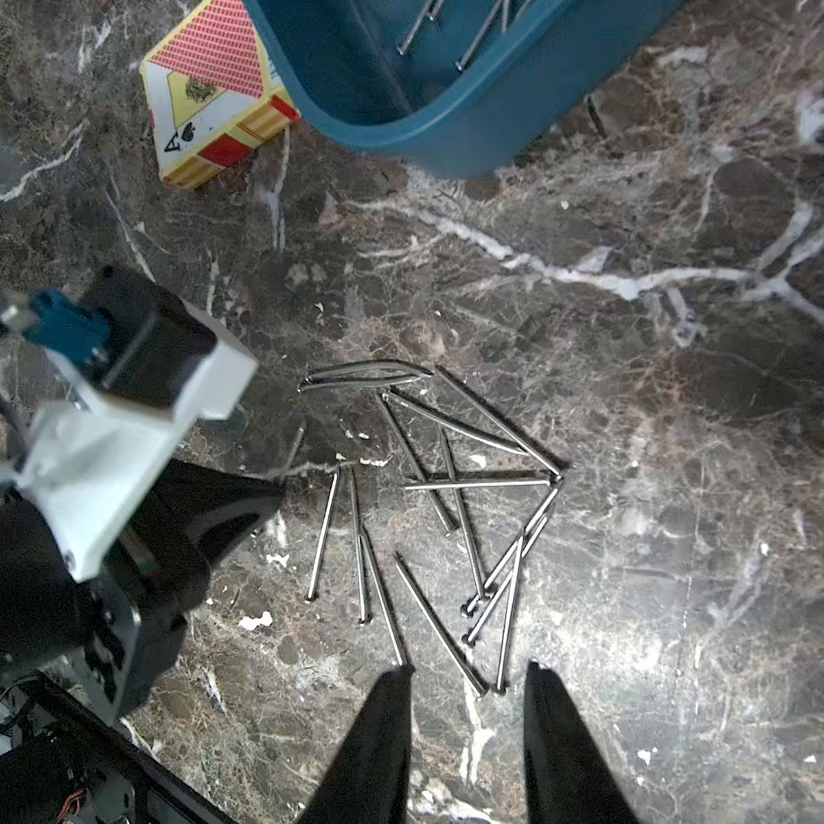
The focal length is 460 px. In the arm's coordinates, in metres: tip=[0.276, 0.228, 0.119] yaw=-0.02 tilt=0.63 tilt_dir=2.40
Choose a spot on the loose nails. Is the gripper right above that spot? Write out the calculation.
Loose nails: at (436, 514)
Going straight down, the gripper lands at: (589, 542)
Gap right in the image: about -0.071 m
Gap up in the image: about 0.002 m
Image right, in the arm's axes = (cos(yaw), sin(yaw)) = (cos(-0.02), sin(-0.02)) = (1.000, -0.020)
Image up, in the arm's axes = (-sin(yaw), cos(yaw)) = (0.020, 1.000)
Move = gap right * image right + gap up * image up = -0.071 * (1.000, -0.020) + 0.002 * (0.020, 1.000) = (-0.071, 0.003) m
Target = tip + move = (0.276, 0.228) + (-0.071, 0.003) = (0.205, 0.231) m
Length of the move = sqrt((-0.071)^2 + 0.003^2) = 0.071 m
Lined up (within 0.02 m)? 0.071 >= 0.02, so no
